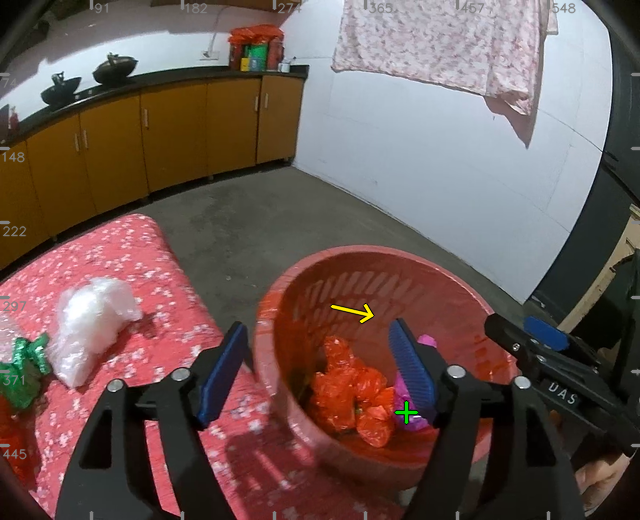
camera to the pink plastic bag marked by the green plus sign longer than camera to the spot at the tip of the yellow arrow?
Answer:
no
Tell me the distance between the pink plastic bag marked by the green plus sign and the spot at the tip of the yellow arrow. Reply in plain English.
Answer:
About 15.4 cm apart.
